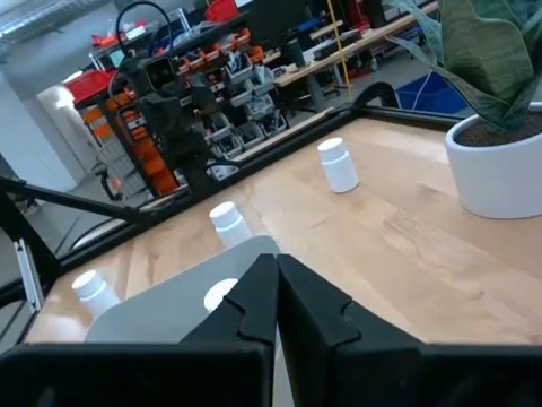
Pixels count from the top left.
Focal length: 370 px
How far off is pixel (272, 72) from whoever took this picture? Reply in plain English. Answer: Approximately 2.595 metres.
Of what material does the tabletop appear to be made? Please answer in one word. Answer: Wood
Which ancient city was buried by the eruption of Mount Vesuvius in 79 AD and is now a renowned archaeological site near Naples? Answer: The city was Pompeii.
Estimate the distance between the camera and the spot at (171, 296). Reply in plain English. Answer: Around 0.342 metres.
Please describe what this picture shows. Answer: A black gripper is positioned above a table holding white bottles, a grey flat object and some greenery, with a cluttered workshop in the background.
What's the depth of pixel (361, 201) in this frame? Reply in plain English. Answer: Around 0.490 metres.
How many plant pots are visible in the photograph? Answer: One plant pot.
